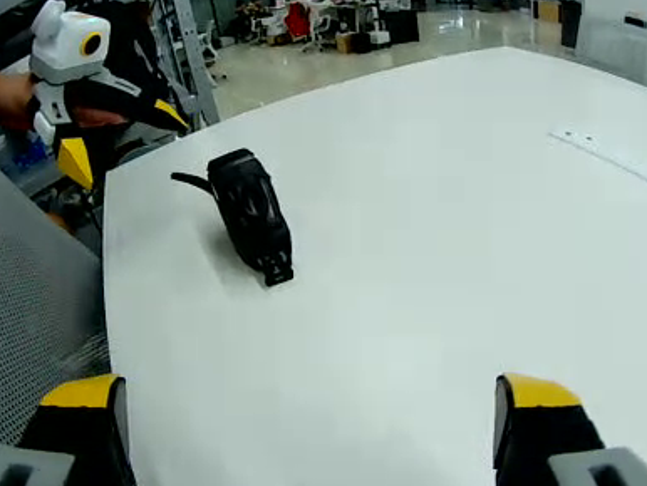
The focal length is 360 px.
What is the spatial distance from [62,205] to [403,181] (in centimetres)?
146.2

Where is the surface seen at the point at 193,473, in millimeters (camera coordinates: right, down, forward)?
(-74, 137, 166)

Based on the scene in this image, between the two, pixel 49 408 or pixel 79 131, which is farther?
pixel 79 131

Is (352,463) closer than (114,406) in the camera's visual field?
No

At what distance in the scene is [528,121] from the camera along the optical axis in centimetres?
44.4

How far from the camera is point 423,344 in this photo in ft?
0.715

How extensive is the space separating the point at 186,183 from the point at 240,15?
19.505ft

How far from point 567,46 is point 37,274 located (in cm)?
544.8

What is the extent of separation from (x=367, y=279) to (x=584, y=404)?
0.605ft

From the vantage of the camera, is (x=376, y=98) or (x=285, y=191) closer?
(x=285, y=191)

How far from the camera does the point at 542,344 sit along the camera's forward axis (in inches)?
7.76

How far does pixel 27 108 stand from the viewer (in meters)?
0.237

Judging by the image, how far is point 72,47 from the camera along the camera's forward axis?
0.229 m

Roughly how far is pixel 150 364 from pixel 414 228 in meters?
0.245

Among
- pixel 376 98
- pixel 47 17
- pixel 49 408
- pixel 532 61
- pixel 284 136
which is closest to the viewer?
pixel 49 408

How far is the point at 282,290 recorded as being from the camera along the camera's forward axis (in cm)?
27.4

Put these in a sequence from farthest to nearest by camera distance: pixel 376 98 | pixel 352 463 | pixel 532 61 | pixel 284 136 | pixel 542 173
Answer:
pixel 532 61
pixel 376 98
pixel 284 136
pixel 542 173
pixel 352 463

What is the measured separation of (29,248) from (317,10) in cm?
482.4

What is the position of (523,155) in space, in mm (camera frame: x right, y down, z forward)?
(245, -102, 373)

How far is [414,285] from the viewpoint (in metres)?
0.258

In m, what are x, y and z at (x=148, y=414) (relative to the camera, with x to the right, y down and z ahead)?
(-0.115, 0.118, 0.197)

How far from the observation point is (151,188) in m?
0.450

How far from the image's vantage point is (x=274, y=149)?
47.3cm
